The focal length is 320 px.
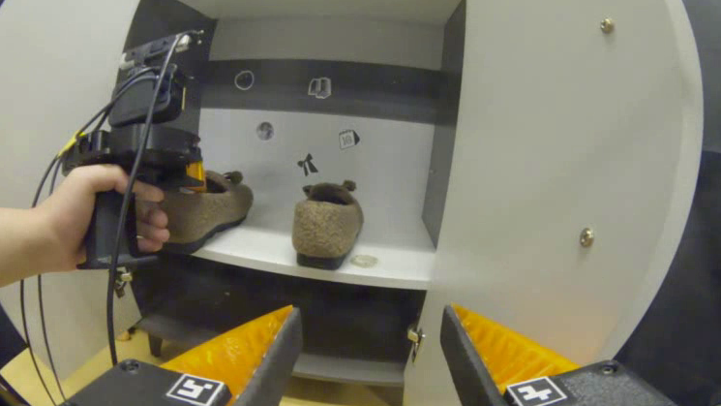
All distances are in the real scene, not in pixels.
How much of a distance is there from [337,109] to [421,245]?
13.43 inches

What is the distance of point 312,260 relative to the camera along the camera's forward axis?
0.35 meters

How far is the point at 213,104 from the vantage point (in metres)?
0.59

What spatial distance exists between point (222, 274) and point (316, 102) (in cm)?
45.9

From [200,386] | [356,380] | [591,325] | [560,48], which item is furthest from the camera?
[356,380]

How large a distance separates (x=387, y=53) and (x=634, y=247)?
58.3cm

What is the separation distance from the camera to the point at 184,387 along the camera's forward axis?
0.208ft

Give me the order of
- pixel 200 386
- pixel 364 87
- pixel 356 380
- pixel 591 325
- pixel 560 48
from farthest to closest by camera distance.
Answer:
pixel 364 87, pixel 356 380, pixel 560 48, pixel 591 325, pixel 200 386

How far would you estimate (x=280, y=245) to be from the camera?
1.313 ft

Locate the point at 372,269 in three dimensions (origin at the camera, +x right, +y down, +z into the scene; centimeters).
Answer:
(1.3, 8.8, 35.1)

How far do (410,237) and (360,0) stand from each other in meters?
0.47

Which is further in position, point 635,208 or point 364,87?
point 364,87

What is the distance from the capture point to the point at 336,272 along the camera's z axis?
34.2 centimetres

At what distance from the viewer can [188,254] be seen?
334 mm

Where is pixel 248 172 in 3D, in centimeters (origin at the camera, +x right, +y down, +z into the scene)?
(-24.1, -7.1, 63.2)

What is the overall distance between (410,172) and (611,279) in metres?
0.52

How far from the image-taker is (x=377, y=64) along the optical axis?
0.55m

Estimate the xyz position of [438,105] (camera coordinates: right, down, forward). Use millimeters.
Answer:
(146, -207, 541)

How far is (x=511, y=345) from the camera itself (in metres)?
0.10

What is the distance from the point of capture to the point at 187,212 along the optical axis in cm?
31.4

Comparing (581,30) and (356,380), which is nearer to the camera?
(581,30)

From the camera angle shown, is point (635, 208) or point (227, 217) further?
point (227, 217)

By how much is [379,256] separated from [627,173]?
32.4cm
